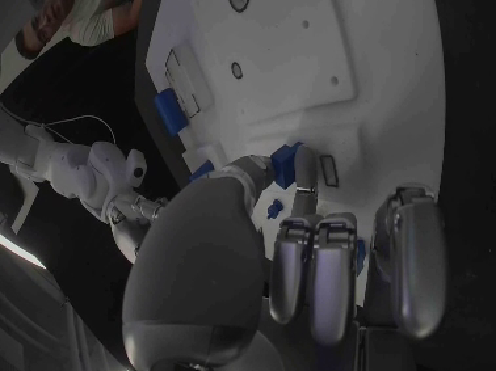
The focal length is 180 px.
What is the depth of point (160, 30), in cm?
17.9
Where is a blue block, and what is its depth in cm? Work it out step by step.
Pixel: (167, 104)
Opposite edges: (161, 92), (179, 130)
Apparent size = √((179 - 161)² + (130 - 92)²) = 42 px
True size ≈ 5.6 cm
Distance = focal length · true size / apparent size = 180 · 5.6 / 42 = 24.0 cm
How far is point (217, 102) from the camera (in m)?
0.19
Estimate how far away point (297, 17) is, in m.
0.08
